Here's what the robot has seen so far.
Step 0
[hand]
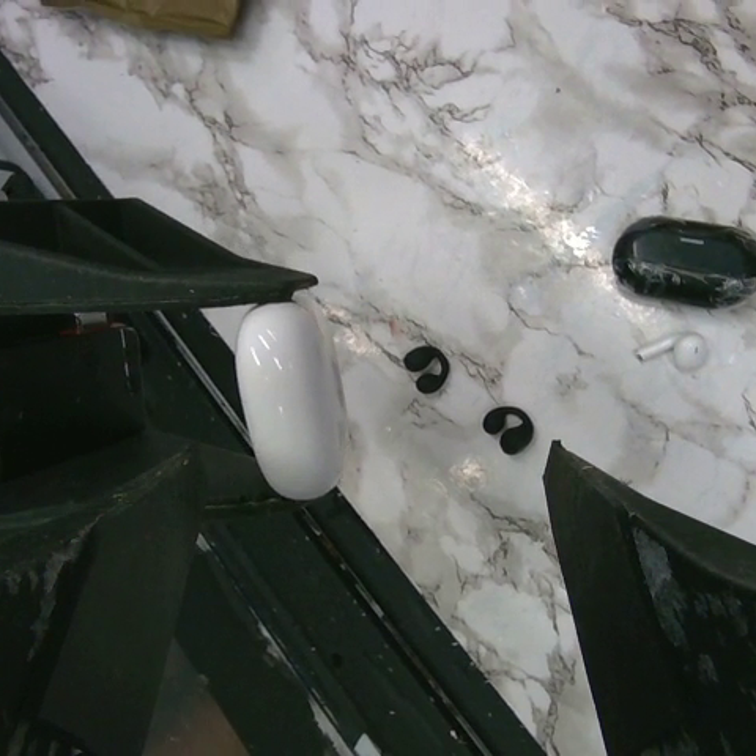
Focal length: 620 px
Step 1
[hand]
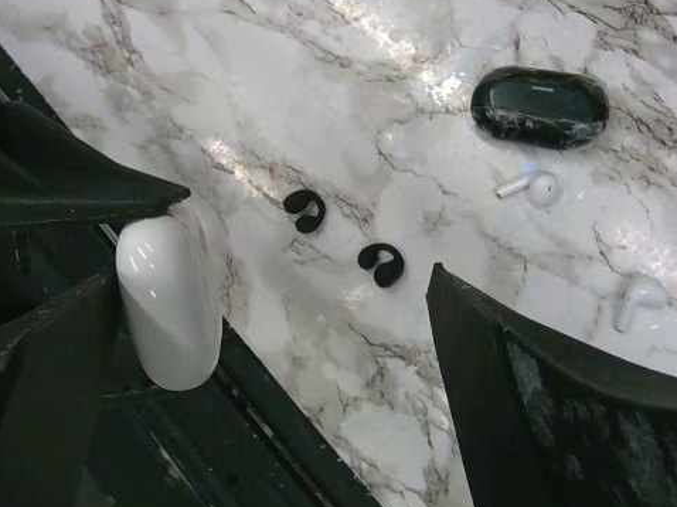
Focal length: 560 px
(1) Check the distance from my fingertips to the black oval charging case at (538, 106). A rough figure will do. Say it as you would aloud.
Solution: eight inches
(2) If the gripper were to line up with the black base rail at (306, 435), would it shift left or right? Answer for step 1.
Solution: right
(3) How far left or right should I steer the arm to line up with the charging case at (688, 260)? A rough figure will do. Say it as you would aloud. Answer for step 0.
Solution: right: six inches
